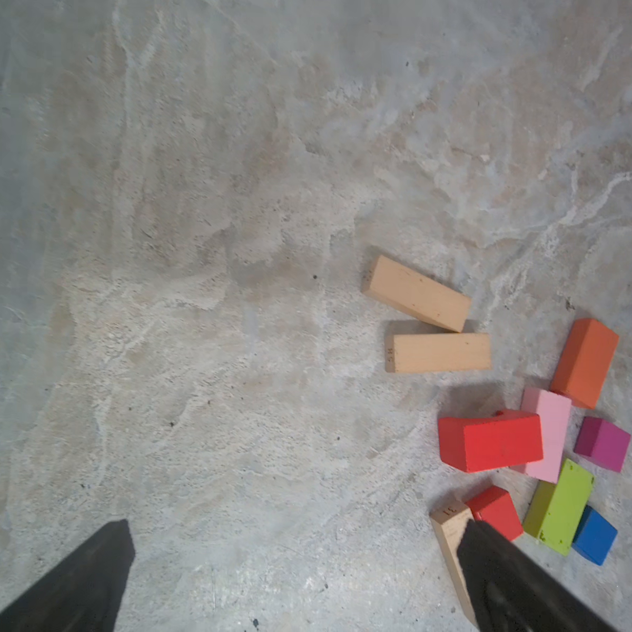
A crop window is centered on the red block at (498, 442). To re-center it on the blue cube at (596, 534), which way should it slide, left or right?
Options: left | right
right
Suppose the red block at (498, 442) got nudged directly toward the magenta cube at (603, 440). Would it move to the right or left in the image?
Options: right | left
right
Viewed in portrait after a clockwise quarter-turn, does the blue cube at (596, 534) lie toward the top or bottom?
Options: top | bottom
bottom
